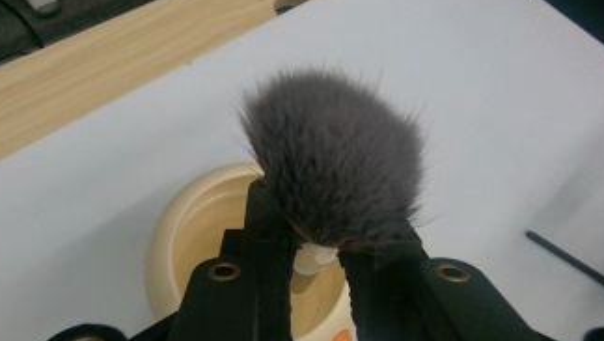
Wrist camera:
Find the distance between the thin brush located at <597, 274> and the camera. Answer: Around 32.7 cm.
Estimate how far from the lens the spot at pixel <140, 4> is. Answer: Around 125.6 cm.
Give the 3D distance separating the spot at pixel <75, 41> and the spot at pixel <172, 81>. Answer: Around 10.9 cm.
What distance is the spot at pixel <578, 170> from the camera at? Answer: Around 37.5 cm.
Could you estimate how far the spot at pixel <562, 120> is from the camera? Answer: Around 40.1 cm.
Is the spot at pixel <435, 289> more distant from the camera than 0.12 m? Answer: No.
